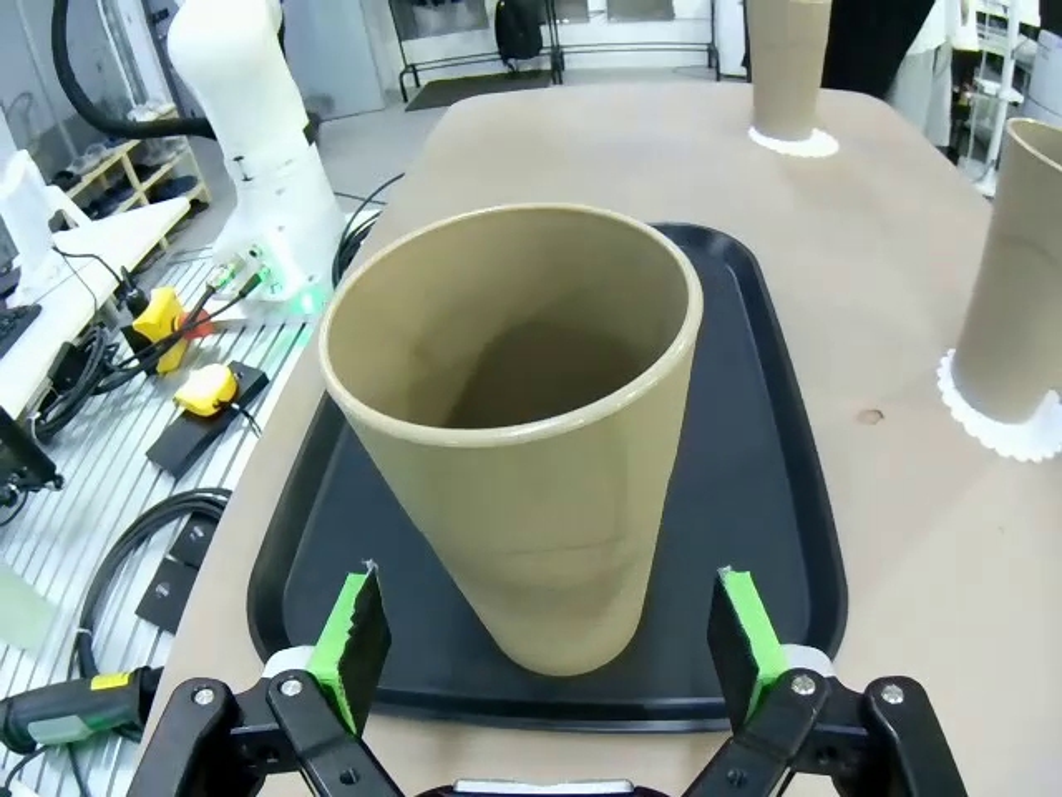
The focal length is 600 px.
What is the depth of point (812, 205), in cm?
44.8
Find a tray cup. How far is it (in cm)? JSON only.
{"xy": [506, 352], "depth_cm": 19.0}
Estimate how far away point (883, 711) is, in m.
0.077
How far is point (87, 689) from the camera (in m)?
0.329
